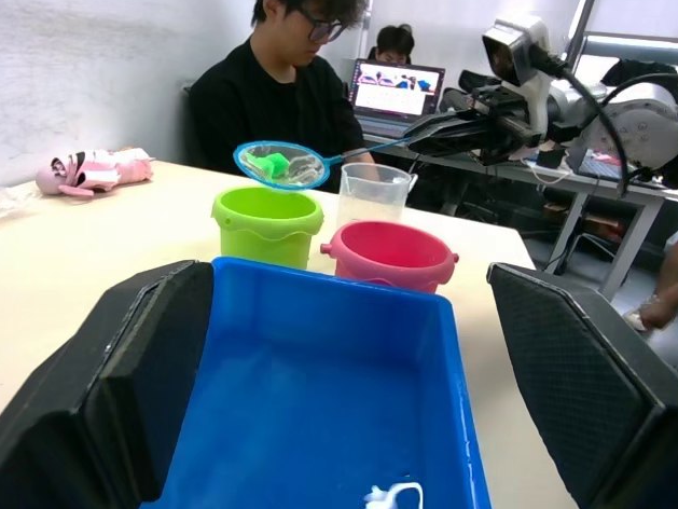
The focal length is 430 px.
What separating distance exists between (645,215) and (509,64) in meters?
1.098

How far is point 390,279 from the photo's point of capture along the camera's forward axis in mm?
348

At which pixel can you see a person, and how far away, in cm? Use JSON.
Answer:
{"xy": [280, 80], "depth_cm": 93.7}

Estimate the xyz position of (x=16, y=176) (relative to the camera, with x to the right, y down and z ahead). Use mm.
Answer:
(-485, -118, 628)

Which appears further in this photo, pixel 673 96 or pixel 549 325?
pixel 673 96

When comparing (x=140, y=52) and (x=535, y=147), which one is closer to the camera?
(x=535, y=147)

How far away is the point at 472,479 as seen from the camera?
0.186 m

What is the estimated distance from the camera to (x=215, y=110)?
90.6 cm

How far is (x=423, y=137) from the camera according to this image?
363 mm

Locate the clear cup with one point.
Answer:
(373, 192)

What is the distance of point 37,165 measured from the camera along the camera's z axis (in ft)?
2.151

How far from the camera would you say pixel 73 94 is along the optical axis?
0.687 metres

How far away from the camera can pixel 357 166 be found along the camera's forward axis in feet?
1.446

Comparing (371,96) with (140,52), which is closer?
(140,52)

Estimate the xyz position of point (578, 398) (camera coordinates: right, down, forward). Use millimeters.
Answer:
(37, 22, 64)

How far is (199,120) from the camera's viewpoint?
3.044 ft

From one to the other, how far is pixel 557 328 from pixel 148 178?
741 mm

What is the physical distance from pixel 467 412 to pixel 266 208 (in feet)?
0.963
